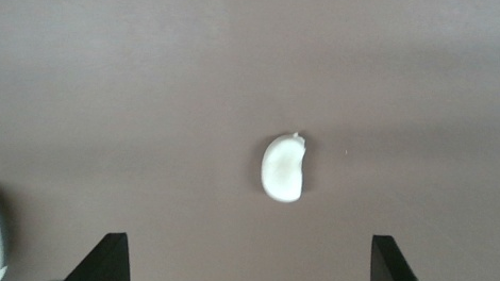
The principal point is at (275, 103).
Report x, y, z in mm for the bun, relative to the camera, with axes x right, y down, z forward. (8, 66, 417)
